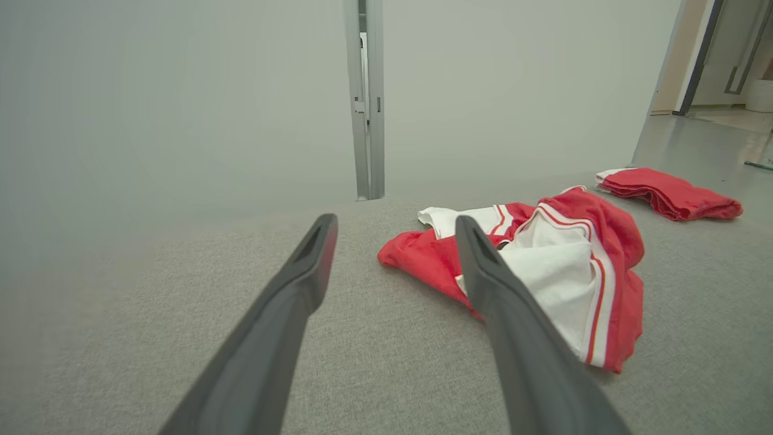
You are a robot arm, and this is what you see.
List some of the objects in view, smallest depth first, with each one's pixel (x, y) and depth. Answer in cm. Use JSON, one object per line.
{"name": "red and white cloth", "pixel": [575, 251], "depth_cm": 22.8}
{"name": "folded red cloth", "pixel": [674, 198], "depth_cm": 42.8}

